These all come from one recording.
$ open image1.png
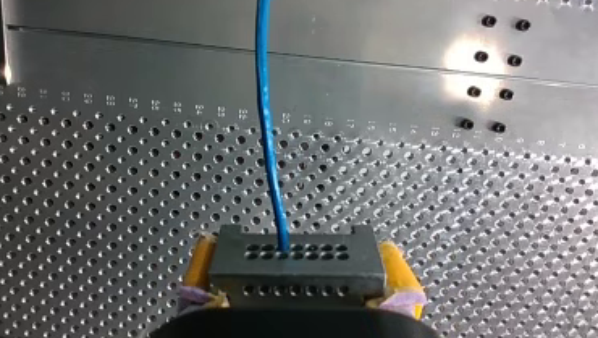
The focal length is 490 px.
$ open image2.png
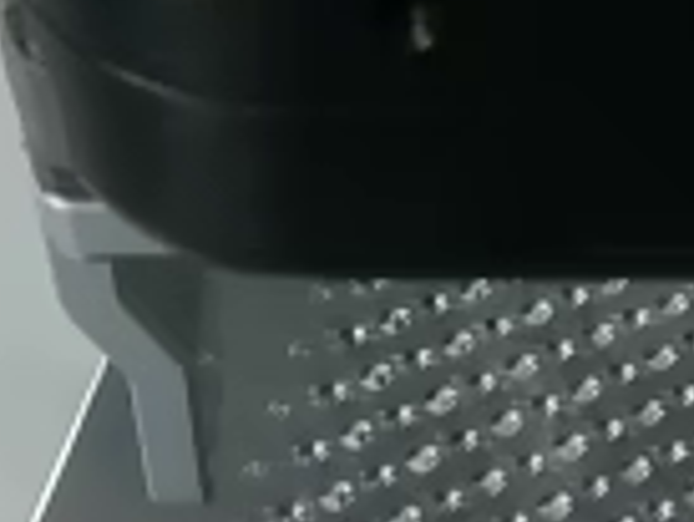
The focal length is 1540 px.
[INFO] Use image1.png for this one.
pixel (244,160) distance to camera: 461 mm
